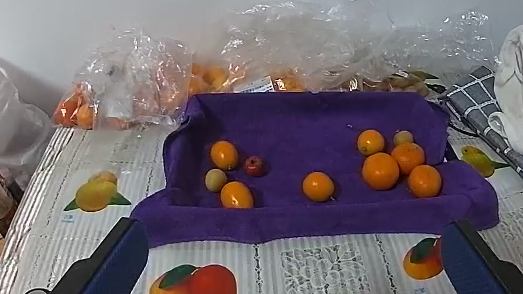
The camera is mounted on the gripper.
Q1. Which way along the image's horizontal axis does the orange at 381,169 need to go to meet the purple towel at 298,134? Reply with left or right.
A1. left

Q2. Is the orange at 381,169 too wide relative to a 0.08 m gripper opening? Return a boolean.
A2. false

